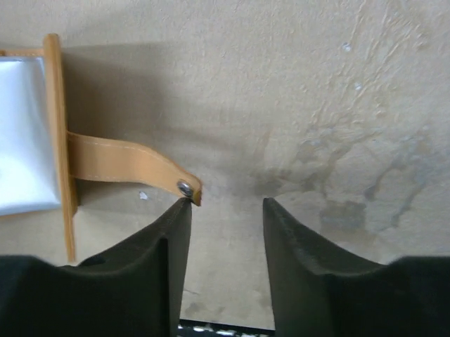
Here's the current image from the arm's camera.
For the next grasp on the strap at (105, 159), shift left or shift right? To line up with the strap at (105, 159), the gripper must shift left.
What's the sideways correction so the jaws line up with the card holder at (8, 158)? Taken left-right from the claw, the card holder is located 13.1cm to the left.
Estimate how far from the lens the card holder is. The card holder appears at a camera distance of 18.1cm.
What's the z-distance of the strap at (105, 159) from the camera? The range from the camera to the strap at (105, 159) is 16.5cm.
